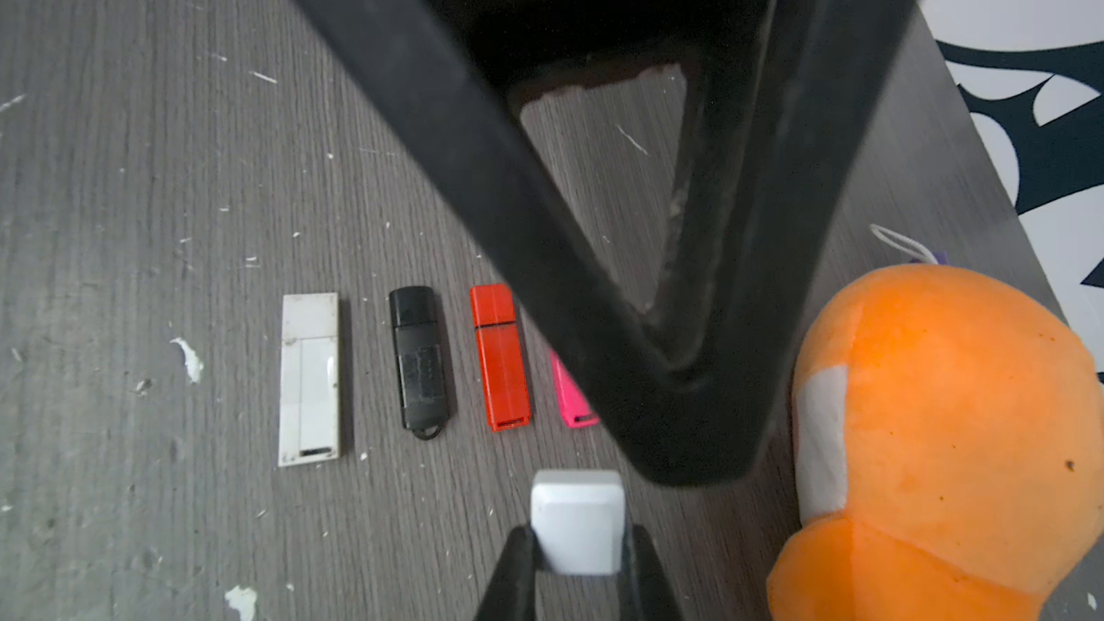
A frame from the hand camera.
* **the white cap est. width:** 2 cm
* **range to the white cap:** 9 cm
